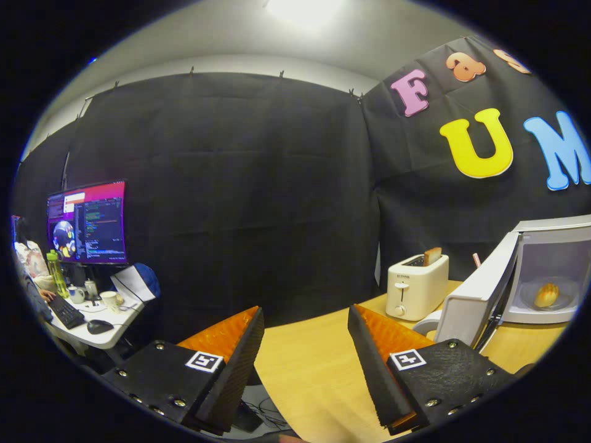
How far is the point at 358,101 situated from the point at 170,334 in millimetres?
1673

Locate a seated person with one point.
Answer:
(31, 271)

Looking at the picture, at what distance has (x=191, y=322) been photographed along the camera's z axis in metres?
0.597

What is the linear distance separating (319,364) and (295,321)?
0.488 meters

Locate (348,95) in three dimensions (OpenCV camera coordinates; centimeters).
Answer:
(30.6, -89.1, 96.6)

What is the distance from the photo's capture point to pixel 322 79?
1046 mm

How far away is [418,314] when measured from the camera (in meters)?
0.347

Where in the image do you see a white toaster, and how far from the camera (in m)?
(417, 285), 0.355 m

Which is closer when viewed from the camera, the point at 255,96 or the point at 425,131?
the point at 425,131

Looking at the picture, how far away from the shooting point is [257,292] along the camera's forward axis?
0.694 metres

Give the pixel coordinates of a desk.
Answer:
(104, 337)

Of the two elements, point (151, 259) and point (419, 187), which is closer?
point (151, 259)

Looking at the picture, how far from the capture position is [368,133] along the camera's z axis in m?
0.969

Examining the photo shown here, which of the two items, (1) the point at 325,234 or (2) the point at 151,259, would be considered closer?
(2) the point at 151,259

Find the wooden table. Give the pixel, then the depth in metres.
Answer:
[308,368], 0.258 metres

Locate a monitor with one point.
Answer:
(87, 223)

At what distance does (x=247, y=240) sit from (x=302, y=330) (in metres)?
0.408

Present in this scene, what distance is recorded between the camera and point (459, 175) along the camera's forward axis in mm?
525

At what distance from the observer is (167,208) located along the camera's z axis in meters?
0.623

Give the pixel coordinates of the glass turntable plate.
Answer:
(572, 287)

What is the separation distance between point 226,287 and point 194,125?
0.750 m

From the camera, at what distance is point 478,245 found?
1.542ft

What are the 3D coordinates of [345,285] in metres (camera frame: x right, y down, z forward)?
(0.211, 0.316, 0.807)
